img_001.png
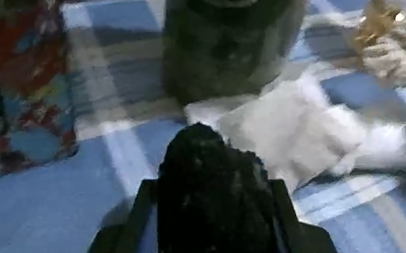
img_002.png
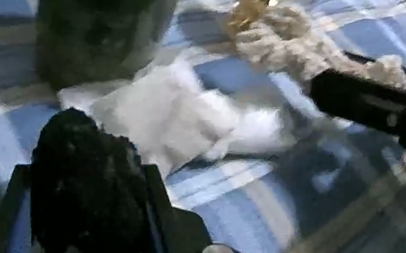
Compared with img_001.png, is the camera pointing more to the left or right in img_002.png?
right
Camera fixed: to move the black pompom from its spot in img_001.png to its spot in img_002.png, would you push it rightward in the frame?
no
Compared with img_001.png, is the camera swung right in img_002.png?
yes
